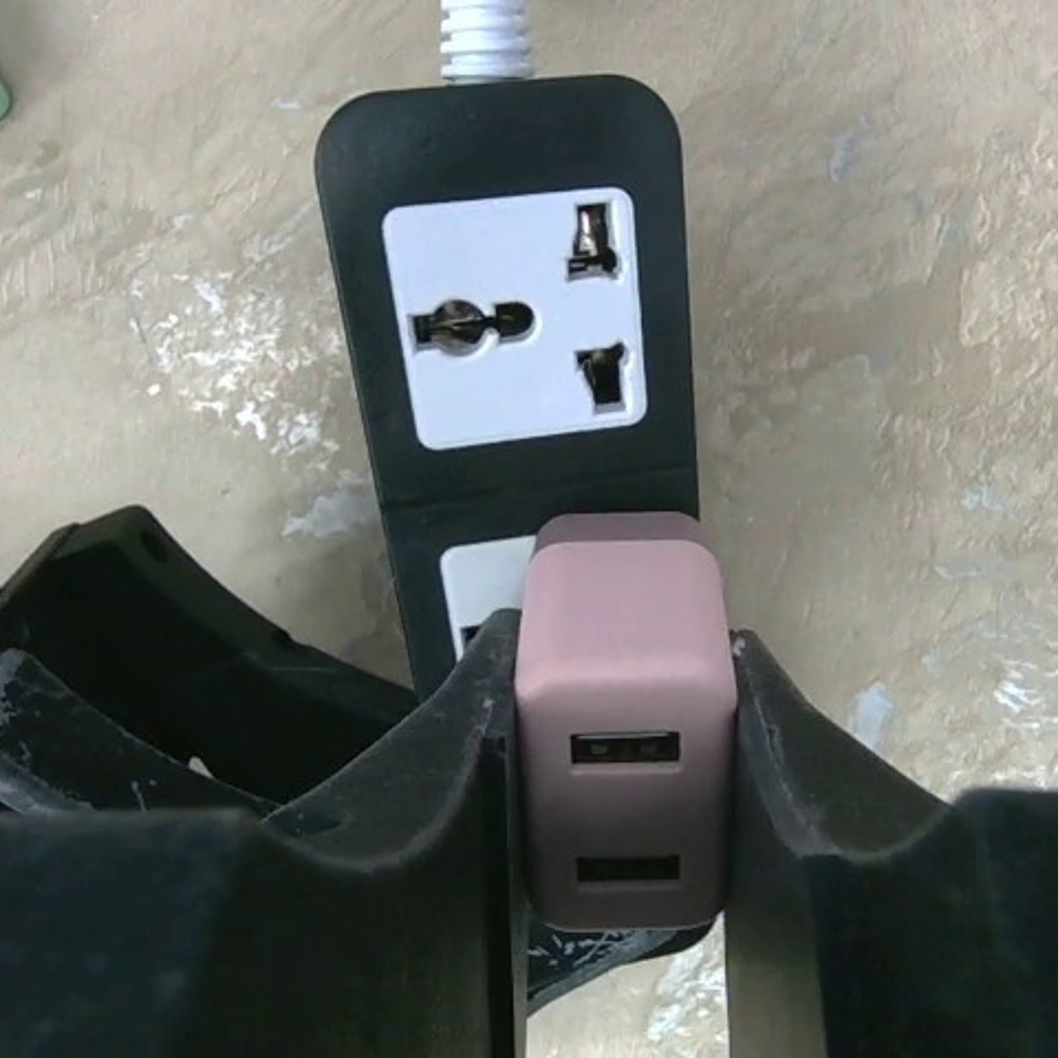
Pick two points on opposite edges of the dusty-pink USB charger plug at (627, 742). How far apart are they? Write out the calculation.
Physical size ≈ 4.9 cm
Edges: (621, 540), (633, 925)
Size in the image = √((633 − 621)² + (925 − 540)²) = 385 px
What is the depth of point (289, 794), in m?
0.19
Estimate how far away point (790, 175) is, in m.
0.20
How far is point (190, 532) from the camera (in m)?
0.23
